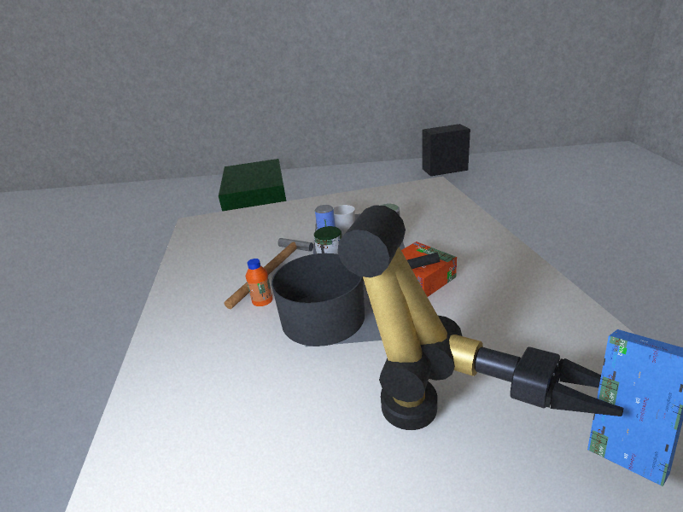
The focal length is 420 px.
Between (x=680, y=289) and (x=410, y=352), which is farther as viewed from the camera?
(x=680, y=289)

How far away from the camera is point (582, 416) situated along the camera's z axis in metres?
0.690

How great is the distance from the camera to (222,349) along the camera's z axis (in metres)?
0.919

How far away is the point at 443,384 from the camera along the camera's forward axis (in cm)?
77.6

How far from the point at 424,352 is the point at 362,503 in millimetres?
237

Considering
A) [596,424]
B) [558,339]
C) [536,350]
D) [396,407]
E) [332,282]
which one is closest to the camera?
[596,424]

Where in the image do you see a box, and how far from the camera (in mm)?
[645, 404], 536 mm

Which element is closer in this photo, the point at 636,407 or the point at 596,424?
the point at 636,407

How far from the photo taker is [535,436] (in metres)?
0.668

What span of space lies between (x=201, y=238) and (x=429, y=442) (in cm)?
102.3

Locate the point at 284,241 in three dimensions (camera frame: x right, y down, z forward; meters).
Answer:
(-0.172, -0.043, 1.279)

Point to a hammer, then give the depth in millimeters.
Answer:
(271, 266), 1162 millimeters

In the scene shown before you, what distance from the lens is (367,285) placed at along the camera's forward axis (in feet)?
1.989

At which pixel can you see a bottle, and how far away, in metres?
(258, 283), 1.011 metres

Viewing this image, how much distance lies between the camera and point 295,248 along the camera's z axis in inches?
49.62

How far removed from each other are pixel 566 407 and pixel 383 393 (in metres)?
0.283

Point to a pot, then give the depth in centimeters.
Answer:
(319, 287), 104.9 centimeters

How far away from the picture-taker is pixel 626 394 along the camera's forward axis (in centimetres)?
55.1

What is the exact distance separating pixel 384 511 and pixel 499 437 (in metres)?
0.220

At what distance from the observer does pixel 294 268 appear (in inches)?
39.39

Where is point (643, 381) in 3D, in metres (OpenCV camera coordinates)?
(0.383, 0.159, 0.534)
